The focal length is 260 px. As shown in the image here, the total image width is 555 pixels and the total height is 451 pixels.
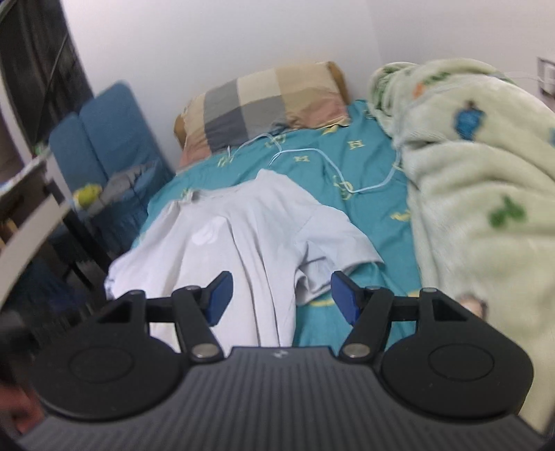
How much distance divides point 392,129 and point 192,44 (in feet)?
3.600

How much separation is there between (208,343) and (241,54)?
139.6 centimetres

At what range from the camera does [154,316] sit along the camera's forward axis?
0.084 metres

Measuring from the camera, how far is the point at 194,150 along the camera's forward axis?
1.100 meters

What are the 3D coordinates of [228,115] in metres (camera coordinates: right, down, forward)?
(-0.240, -0.450, 1.071)

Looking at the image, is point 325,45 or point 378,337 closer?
point 378,337

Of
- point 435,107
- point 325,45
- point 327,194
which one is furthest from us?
point 325,45

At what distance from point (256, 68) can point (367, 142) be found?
794mm

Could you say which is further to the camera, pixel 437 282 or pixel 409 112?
pixel 409 112

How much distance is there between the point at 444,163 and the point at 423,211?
0.243ft

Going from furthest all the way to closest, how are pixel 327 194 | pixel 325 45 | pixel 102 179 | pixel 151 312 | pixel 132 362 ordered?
pixel 102 179 → pixel 325 45 → pixel 327 194 → pixel 151 312 → pixel 132 362

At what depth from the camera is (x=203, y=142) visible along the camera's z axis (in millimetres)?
1084

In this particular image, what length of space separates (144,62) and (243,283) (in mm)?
1384

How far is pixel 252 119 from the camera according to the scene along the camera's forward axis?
104.8 cm

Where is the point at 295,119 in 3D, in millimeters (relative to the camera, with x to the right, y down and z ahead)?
(54, -399, 1006)

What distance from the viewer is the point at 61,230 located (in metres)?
1.033

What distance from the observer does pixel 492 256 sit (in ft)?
0.558

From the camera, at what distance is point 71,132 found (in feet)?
3.684

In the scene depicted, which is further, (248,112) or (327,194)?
(248,112)

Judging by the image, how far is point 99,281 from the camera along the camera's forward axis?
136.4 centimetres

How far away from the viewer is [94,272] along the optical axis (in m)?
1.455

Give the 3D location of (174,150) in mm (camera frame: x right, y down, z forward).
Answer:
(-641, -400, 1422)

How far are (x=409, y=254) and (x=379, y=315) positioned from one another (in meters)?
0.364
